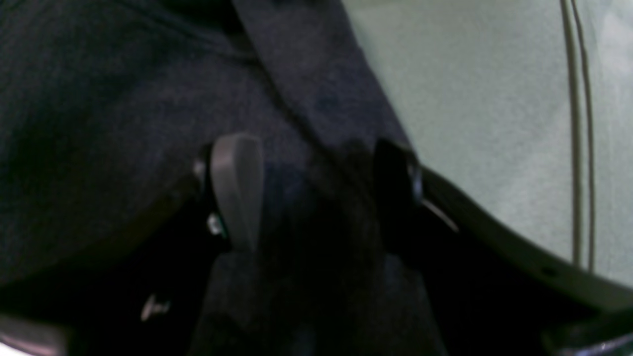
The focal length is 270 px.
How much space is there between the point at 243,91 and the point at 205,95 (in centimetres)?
1.6

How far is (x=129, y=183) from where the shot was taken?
0.107 metres

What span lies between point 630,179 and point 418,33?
0.125m

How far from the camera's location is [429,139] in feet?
0.414

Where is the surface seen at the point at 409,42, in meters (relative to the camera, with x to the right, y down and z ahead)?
(0.048, -0.071, 0.142)

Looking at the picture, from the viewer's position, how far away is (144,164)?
109mm

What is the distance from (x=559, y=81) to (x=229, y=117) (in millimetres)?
167

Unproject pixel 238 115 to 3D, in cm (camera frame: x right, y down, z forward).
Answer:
(-3.4, -2.7, 11.6)

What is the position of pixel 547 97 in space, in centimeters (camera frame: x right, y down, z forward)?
(11.8, -4.2, 13.8)

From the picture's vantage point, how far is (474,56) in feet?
0.464

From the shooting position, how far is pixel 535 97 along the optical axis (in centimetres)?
13.8

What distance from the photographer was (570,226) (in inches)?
4.89

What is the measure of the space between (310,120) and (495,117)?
95mm

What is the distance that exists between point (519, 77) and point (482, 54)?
0.022 meters

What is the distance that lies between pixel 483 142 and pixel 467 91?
1.10 inches

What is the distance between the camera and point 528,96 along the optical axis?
0.453 ft

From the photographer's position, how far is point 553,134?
134 mm

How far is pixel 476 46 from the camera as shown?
0.468 ft
